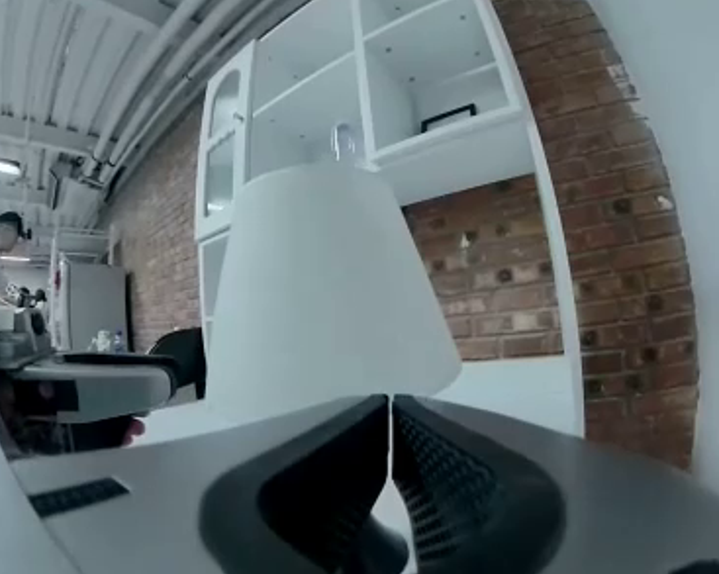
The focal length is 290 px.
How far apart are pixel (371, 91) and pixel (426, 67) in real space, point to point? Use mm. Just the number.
221
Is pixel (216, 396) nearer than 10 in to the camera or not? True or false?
true
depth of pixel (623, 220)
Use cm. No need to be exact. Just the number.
51
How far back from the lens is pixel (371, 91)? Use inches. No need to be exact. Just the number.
21
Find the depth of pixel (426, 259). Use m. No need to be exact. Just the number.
0.81
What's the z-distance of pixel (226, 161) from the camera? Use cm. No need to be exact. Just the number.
84
